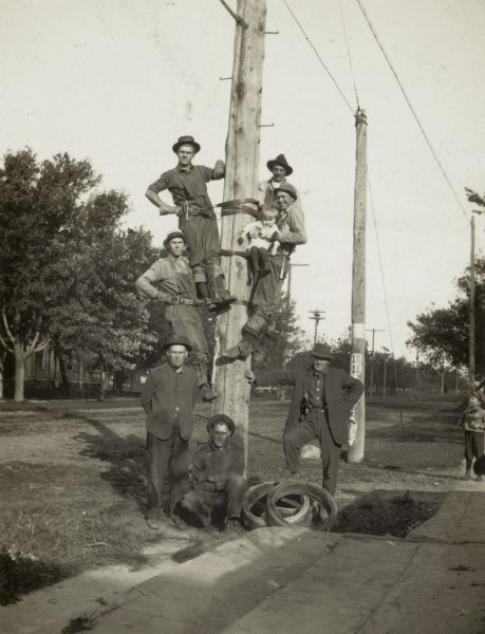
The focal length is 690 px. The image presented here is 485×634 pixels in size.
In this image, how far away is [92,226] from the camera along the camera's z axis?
31047 mm

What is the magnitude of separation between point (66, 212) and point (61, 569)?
24.8m

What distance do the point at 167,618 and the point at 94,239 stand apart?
28854mm

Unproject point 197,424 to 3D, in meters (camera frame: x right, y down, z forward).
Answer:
(-1.48, 3.50, 22.39)

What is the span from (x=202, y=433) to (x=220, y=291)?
533 inches

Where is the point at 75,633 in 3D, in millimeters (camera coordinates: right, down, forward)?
(-760, 1442, 3125)

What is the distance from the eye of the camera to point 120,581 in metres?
5.71

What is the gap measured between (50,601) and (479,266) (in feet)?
94.1

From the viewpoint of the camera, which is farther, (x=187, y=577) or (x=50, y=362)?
(x=50, y=362)

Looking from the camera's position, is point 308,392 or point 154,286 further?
point 308,392

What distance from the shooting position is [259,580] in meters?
3.98

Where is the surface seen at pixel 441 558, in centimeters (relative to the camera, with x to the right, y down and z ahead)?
(122, 149, 423)

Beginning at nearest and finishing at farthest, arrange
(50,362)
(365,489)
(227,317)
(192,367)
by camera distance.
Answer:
(227,317) → (192,367) → (365,489) → (50,362)

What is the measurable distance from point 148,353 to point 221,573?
1711 inches

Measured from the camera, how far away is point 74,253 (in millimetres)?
29125

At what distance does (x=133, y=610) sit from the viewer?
3355 mm

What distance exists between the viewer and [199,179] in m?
6.96

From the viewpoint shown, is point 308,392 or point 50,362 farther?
point 50,362

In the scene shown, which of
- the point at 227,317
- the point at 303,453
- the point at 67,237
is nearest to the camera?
the point at 227,317

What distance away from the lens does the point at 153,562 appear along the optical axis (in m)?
6.25

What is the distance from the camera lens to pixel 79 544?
6.65 meters

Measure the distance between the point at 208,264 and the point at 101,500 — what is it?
164 inches

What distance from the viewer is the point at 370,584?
3727 millimetres
